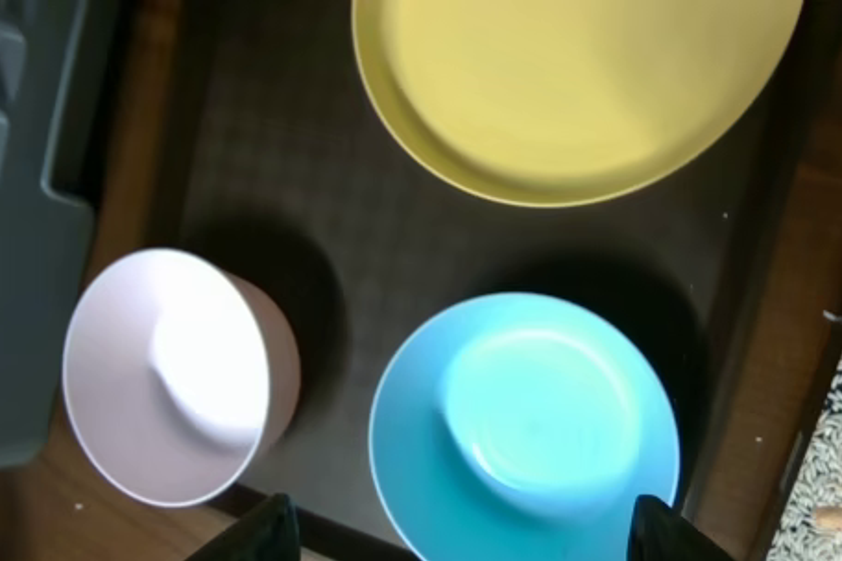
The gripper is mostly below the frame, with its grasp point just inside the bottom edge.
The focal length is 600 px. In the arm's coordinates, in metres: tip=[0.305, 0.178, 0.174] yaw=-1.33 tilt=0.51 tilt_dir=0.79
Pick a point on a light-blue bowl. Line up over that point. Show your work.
Light-blue bowl: pixel (525, 436)
Going straight down, the gripper lands at: (570, 410)
Gap right in the picture ≈ -0.020 m
Gap up in the picture ≈ -0.013 m
Picture right, in the arm's axes = (cos(yaw), sin(yaw)) = (cos(-1.33), sin(-1.33)) = (0.238, -0.971)
Picture up, in the arm's axes = (-sin(yaw), cos(yaw)) = (0.971, 0.238)
Move = gap right × picture right + gap up × picture up = -0.020 × (0.238, -0.971) + (-0.013) × (0.971, 0.238) = (-0.017, 0.016) m
New position = tip + move = (0.305, 0.178) + (-0.017, 0.016) = (0.288, 0.194) m
Distance to move = √((-0.017)² + 0.016²) = 0.023 m
Lined up before the move (within 0.02 m)? 0.023 ≥ 0.02, so no
